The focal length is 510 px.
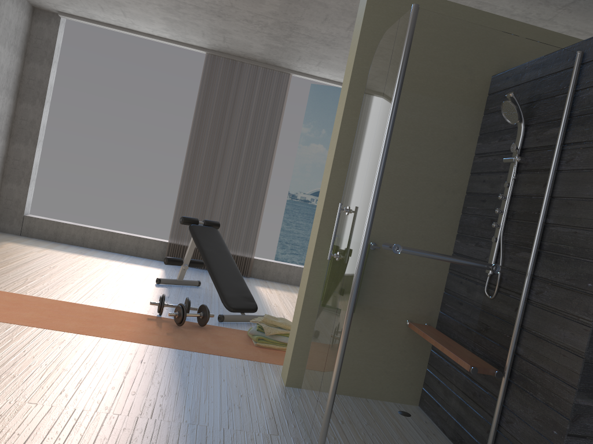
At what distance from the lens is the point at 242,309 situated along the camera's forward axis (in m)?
4.45

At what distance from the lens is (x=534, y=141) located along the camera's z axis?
7.76 ft

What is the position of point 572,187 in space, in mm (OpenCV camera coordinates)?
(1226, -156, 2281)

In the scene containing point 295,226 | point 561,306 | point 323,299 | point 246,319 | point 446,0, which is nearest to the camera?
point 561,306

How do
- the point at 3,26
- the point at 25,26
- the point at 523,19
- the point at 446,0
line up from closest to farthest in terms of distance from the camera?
1. the point at 446,0
2. the point at 523,19
3. the point at 3,26
4. the point at 25,26

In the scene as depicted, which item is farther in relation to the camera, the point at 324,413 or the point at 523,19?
the point at 523,19

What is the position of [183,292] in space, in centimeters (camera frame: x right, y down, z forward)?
(-113, 70, 514)

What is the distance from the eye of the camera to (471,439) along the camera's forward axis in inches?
95.6

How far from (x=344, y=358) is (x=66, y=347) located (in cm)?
175

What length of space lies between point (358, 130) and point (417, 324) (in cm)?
107

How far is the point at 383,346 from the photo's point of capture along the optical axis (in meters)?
2.33

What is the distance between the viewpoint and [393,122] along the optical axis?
2257 mm

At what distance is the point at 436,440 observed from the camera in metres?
2.40

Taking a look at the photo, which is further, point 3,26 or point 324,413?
point 3,26

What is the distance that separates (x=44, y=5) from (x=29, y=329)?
4456mm

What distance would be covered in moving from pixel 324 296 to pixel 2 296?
2.52 m

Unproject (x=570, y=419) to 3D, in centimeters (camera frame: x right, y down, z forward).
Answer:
(108, 78, 203)

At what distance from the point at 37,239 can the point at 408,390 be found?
5537mm

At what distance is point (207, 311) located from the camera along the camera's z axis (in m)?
3.98

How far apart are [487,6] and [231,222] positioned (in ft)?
13.3

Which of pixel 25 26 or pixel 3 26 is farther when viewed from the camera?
pixel 25 26

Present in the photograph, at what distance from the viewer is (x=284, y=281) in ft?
22.7

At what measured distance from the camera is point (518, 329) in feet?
7.95
